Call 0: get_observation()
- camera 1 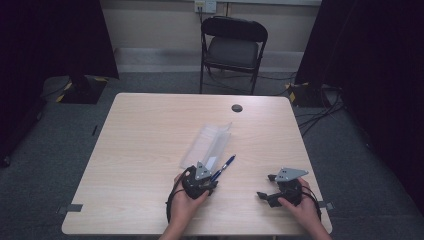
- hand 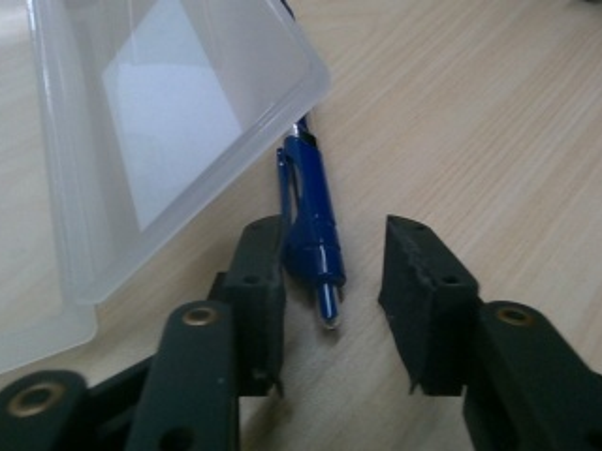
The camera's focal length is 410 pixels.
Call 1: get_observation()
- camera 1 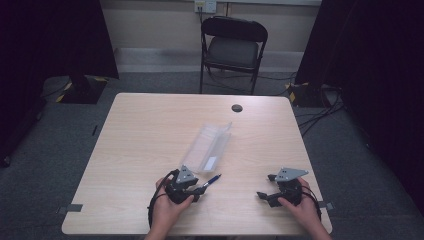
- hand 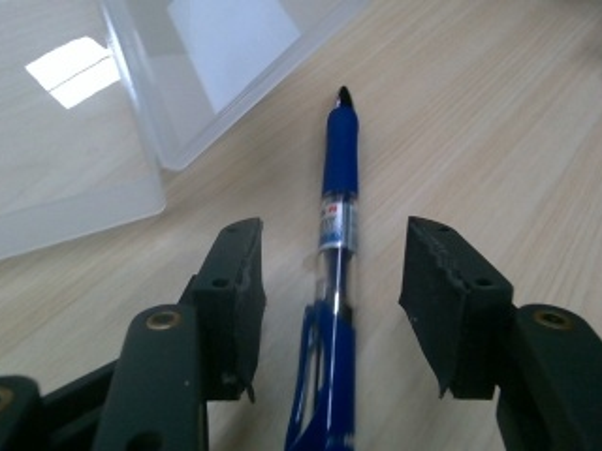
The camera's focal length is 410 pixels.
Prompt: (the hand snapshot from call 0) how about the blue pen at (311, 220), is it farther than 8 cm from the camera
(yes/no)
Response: Yes.

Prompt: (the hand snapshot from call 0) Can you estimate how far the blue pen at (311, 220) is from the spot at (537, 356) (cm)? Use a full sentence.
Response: The actual distance between the spot at (537, 356) and the blue pen at (311, 220) is close to 6.0 cm.

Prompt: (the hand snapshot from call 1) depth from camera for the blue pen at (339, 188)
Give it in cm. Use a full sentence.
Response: The picture puts the blue pen at (339, 188) at a depth of 13.4 cm.

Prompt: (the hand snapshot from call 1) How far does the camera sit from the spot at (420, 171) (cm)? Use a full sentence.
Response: Along the camera's viewing axis, the spot at (420, 171) is 15.2 cm out.

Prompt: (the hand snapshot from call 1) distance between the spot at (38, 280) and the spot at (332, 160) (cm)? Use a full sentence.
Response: The vector from the spot at (38, 280) to the spot at (332, 160) has a length of 9.7 cm.

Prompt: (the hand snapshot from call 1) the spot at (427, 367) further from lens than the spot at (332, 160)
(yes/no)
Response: No.

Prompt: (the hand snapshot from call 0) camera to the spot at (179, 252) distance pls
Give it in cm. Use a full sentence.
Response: The distance between the camera and the spot at (179, 252) comes out to 11.7 cm.

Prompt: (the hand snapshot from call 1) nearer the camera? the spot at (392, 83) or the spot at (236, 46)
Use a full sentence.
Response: In the depth comparison of the spot at (392, 83) and the spot at (236, 46), the closer one is the spot at (236, 46).

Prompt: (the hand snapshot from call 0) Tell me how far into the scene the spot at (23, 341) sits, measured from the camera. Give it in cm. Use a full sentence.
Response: The distance between the camera and the spot at (23, 341) comes out to 10.1 cm.

